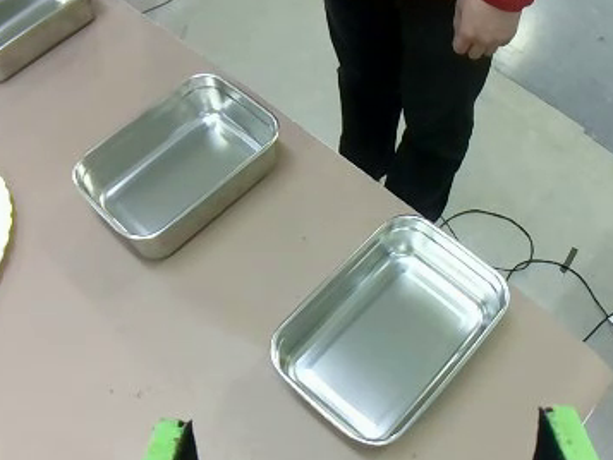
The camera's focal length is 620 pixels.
measured depth of the surface at column 594, row 79 (m): 1.92
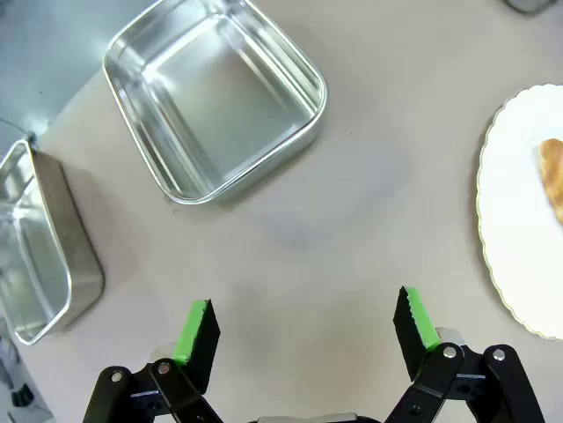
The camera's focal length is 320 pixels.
measured depth of the surface at column 176, row 170 (m): 0.25
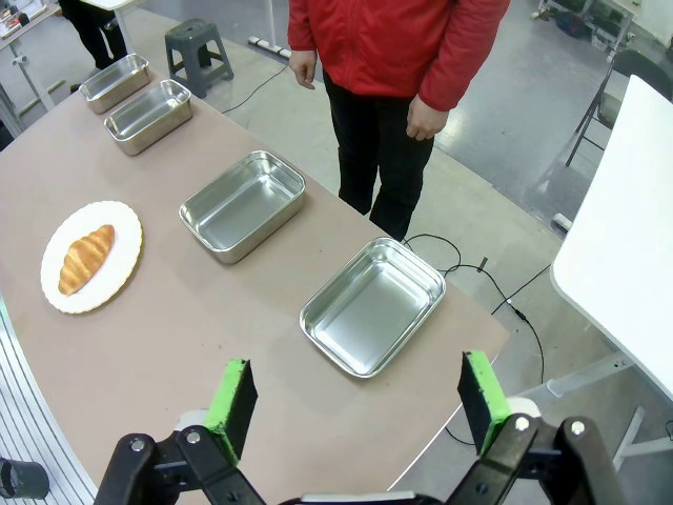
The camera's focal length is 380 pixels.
measured depth of the surface at column 266, row 389 (m): 0.48
